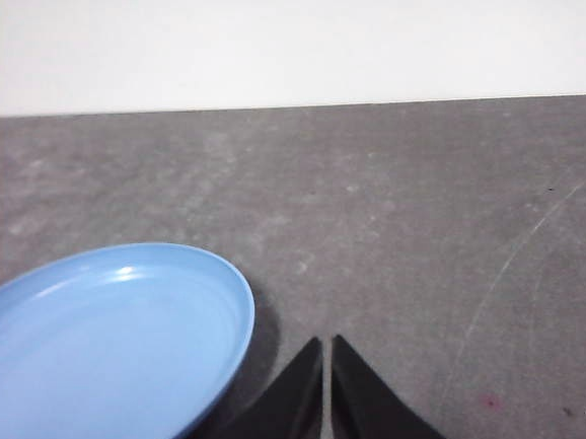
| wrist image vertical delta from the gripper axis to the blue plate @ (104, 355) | 10.0 centimeters down |
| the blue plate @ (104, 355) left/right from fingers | 13.9 centimeters to the left |
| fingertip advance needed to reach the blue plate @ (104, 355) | 14.1 centimeters |
